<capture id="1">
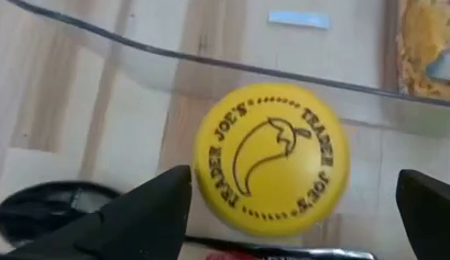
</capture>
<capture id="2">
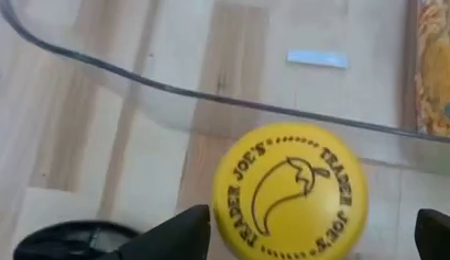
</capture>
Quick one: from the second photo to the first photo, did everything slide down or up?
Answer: up
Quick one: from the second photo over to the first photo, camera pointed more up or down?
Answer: down
